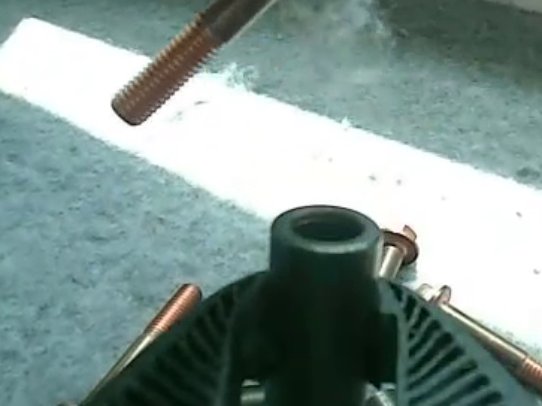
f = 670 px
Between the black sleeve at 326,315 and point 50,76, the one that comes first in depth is the black sleeve at 326,315.
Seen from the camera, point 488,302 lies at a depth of 10.2in.
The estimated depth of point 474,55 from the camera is 15.9in.
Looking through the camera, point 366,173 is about 12.8in away.
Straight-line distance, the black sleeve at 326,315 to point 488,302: 6.9in.
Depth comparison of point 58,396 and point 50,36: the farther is point 50,36.
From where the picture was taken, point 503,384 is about 3.6in away.
